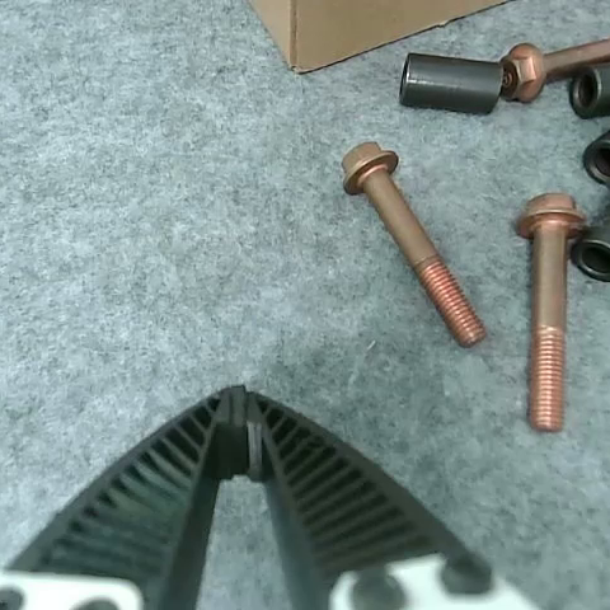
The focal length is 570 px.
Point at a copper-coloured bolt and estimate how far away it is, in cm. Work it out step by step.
Location: (552, 219)
Edges: (530, 419), (554, 193)
Span in the image = sqrt((554 - 530)**2 + (419 - 193)**2) = 227 px
Physical span ~ 7.2 cm
Depth = focal length * physical span / span in the image = 570 * 7.2 / 227 = 18.1 cm
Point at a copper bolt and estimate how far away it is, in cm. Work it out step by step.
Location: (367, 164)
Edges: (357, 146), (455, 338)
Span in the image = sqrt((455 - 357)**2 + (338 - 146)**2) = 216 px
Physical span ~ 7.2 cm
Depth = focal length * physical span / span in the image = 570 * 7.2 / 216 = 19.0 cm
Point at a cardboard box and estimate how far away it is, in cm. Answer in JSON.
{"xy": [317, 32], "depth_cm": 20.9}
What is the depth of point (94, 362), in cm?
18.0
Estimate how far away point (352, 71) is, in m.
0.227
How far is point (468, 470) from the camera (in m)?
0.165
